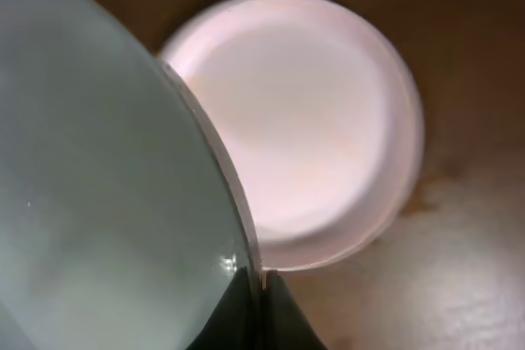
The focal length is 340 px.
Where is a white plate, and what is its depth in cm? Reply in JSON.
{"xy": [294, 74], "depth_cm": 24.2}
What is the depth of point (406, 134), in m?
0.230
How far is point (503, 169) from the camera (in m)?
0.243
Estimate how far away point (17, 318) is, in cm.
15.9
